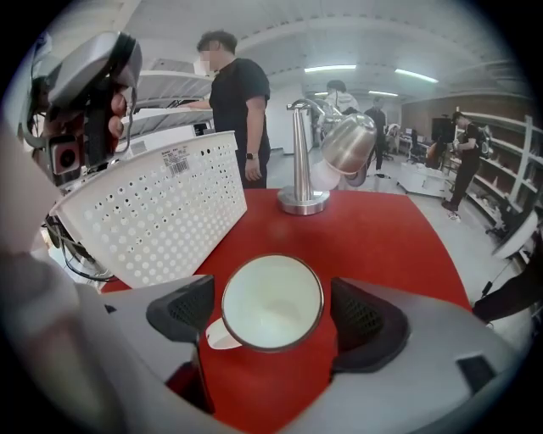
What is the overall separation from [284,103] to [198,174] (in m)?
5.94

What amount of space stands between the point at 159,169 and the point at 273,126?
6.06 m

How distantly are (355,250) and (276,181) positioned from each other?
2.79 metres

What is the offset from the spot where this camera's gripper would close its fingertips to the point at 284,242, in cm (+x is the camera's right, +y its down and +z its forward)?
(3.7, 0.3, 14.4)

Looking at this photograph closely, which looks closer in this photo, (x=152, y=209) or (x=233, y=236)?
(x=152, y=209)

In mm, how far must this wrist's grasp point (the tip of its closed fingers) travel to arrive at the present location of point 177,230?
159

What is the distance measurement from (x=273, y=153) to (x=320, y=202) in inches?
225.46

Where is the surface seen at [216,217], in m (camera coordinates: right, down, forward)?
(-0.111, 0.007, 0.258)

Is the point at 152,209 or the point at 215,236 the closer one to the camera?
the point at 152,209

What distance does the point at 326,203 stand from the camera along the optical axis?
323mm

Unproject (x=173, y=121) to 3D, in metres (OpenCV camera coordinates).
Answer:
(-1.158, -1.121, 1.116)

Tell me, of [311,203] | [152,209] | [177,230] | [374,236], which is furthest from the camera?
[311,203]

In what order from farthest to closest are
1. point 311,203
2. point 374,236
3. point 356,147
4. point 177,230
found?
point 311,203, point 374,236, point 177,230, point 356,147

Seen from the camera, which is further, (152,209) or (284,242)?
(284,242)

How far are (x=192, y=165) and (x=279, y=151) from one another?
19.402 ft

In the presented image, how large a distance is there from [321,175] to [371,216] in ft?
0.66

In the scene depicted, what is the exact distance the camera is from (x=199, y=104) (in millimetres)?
970

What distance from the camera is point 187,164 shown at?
0.18 m

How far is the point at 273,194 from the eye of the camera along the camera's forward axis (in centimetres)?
44.7

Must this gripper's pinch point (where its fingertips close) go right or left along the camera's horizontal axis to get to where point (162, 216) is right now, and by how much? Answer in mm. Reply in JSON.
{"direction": "left", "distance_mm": 148}

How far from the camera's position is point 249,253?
9.44 inches

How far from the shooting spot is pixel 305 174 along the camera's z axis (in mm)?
300

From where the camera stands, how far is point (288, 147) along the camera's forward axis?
5274 millimetres

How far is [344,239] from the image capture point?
0.752 feet

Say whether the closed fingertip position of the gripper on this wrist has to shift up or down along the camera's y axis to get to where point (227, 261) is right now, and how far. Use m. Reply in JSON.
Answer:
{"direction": "down", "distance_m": 0.037}

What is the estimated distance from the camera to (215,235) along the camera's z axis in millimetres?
255

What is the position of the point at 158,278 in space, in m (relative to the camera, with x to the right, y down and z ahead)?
(-0.164, 0.095, 0.141)
